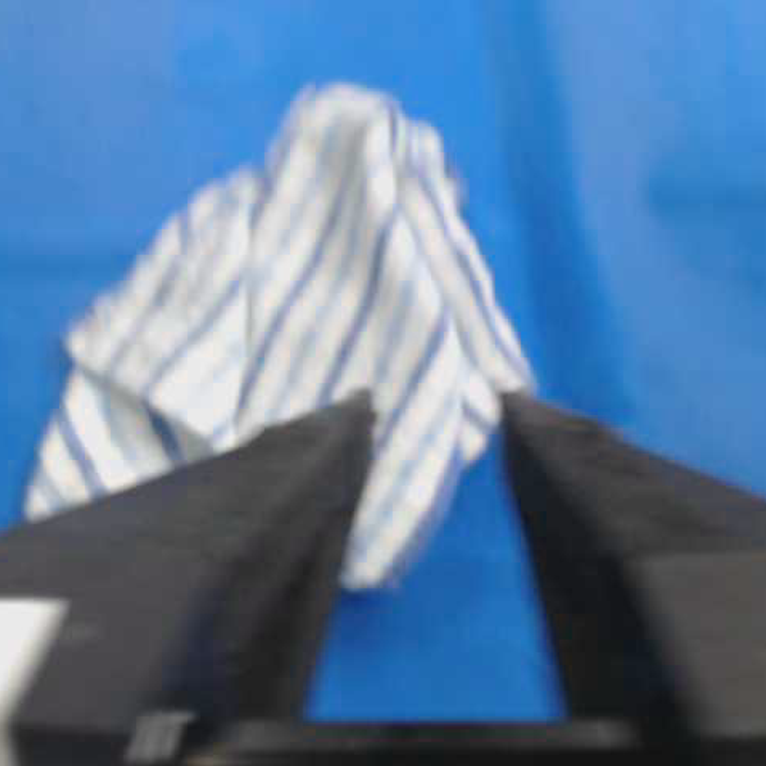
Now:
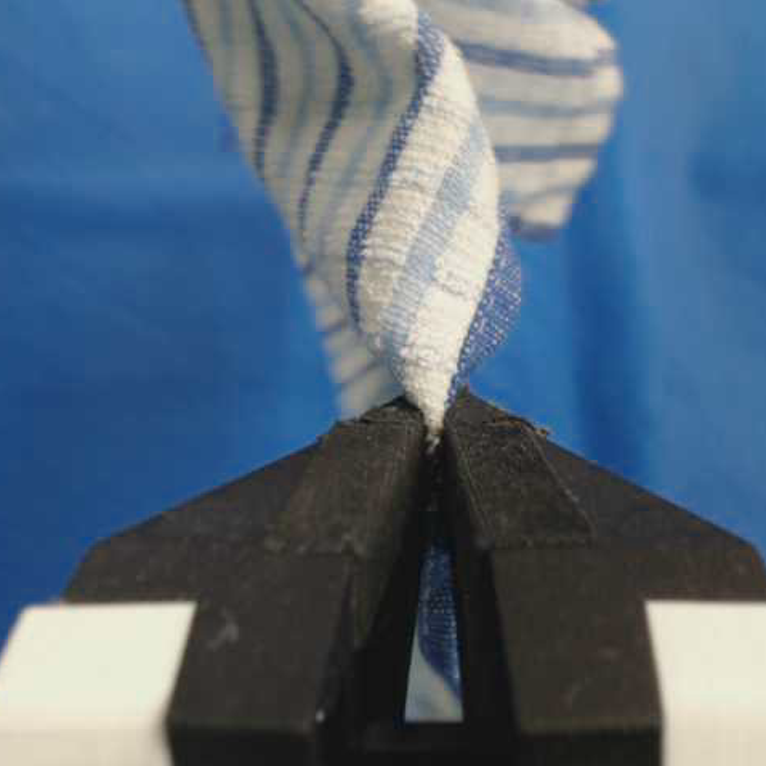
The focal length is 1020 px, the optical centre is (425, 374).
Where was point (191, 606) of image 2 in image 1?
on the gripper
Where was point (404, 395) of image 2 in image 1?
moved
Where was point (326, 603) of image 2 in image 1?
on the gripper
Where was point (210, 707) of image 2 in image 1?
on the gripper
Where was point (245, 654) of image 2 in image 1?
on the gripper
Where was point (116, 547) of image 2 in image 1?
on the gripper
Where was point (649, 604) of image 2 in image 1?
on the gripper
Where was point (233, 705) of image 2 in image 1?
on the gripper
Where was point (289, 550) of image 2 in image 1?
on the gripper
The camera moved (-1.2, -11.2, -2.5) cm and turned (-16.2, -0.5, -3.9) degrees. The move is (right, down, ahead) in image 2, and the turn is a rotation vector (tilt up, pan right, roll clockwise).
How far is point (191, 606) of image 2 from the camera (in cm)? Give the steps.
Same point in image 1: it moves with the camera, so can't triangulate
Estimated depth: about 8.5 cm
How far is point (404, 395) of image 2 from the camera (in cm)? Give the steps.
Same point in image 1: it moved, so can't triangulate
Estimated depth: about 14.9 cm
